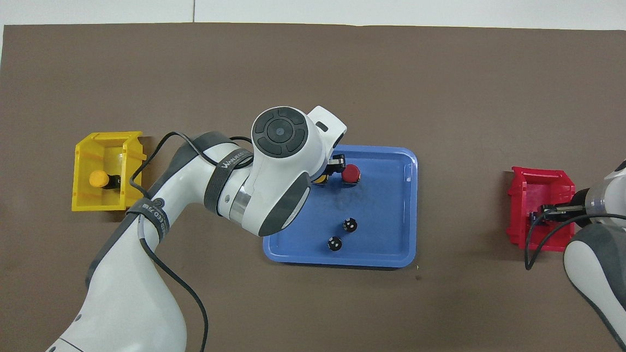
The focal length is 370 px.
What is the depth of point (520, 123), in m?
0.876
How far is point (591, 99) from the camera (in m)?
0.881
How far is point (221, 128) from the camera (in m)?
0.876
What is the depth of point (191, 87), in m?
0.881
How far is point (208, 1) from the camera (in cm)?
90.9
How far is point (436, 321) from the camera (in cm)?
81.8
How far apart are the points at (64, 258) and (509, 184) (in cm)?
102.1
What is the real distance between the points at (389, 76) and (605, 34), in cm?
52.7
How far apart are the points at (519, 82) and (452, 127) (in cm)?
19.5
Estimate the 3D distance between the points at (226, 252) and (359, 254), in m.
0.300
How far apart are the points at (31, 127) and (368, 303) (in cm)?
88.5
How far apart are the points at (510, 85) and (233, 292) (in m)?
0.797
